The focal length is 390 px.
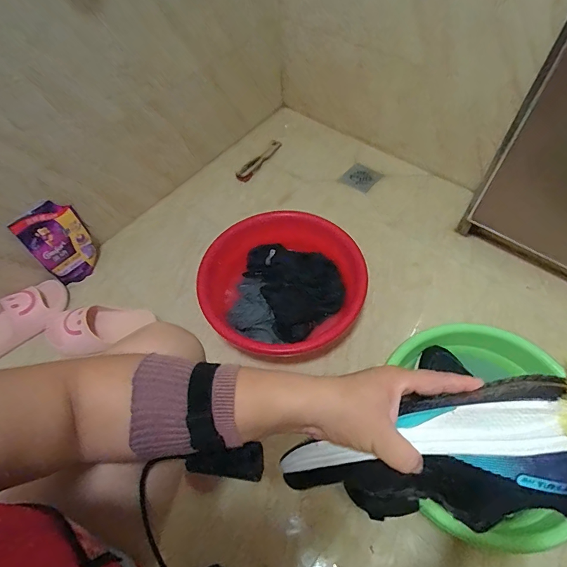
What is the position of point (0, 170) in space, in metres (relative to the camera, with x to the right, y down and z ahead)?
(-0.575, -0.230, 0.785)

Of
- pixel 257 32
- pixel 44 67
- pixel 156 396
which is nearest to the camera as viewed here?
pixel 156 396

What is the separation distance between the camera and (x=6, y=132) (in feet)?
2.458

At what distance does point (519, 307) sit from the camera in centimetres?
90.8

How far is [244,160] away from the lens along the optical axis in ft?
4.255

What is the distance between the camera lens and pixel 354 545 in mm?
686

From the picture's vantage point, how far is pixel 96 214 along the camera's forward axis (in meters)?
1.021

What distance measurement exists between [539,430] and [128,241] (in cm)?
103.2

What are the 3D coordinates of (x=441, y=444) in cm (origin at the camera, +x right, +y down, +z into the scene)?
(12.8, 13.0, 31.3)

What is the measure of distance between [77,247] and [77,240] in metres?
0.017

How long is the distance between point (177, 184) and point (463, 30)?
33.35 inches

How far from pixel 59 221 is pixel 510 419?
952mm

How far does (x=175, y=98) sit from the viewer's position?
1018 mm

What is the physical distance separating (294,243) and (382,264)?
9.77 inches

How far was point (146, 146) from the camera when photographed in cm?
101.7

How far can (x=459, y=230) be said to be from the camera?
1021 mm

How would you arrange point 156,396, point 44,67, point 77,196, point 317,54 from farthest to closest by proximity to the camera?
1. point 317,54
2. point 77,196
3. point 44,67
4. point 156,396

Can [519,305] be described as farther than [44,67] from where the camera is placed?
Yes

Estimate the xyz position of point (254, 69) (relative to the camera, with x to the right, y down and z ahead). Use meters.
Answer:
(-0.088, -0.654, 1.180)

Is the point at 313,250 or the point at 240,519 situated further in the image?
the point at 313,250

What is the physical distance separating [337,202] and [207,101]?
0.479 metres

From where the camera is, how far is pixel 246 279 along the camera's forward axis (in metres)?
0.949

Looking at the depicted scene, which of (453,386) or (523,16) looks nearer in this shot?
(453,386)
